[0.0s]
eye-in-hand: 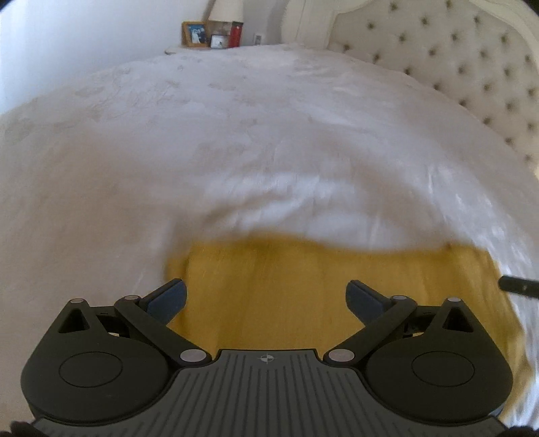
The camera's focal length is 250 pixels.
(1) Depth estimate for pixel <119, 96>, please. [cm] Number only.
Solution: 33.5
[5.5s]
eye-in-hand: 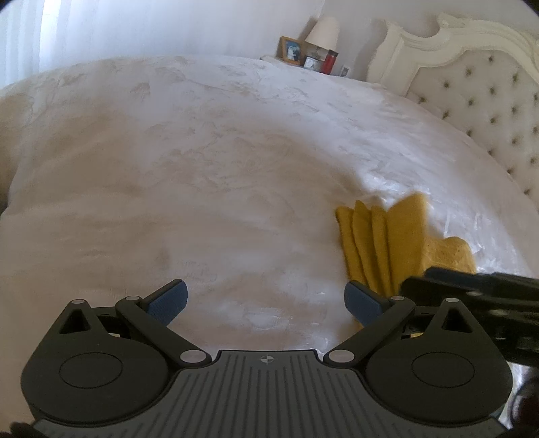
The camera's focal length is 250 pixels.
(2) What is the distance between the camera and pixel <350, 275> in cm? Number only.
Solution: 22.4
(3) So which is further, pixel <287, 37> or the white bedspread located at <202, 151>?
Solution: pixel <287, 37>
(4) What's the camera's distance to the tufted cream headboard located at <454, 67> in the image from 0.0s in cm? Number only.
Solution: 71.0
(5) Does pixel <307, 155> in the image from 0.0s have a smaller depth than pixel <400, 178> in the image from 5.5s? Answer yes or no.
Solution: Yes
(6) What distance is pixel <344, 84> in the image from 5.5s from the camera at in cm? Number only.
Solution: 76.0
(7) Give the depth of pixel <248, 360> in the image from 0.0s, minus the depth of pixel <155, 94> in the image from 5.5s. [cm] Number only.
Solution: -25.2
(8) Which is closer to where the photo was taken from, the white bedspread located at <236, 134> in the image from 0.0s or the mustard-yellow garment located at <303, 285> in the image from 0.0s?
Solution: mustard-yellow garment
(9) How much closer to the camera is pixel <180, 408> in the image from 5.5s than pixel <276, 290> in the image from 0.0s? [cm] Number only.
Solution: 14.0
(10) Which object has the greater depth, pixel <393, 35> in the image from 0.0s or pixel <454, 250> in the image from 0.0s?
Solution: pixel <393, 35> in the image from 0.0s
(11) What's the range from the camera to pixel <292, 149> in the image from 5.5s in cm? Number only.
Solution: 33.5
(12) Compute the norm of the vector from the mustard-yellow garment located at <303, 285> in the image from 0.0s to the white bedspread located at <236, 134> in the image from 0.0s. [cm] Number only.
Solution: 22.6
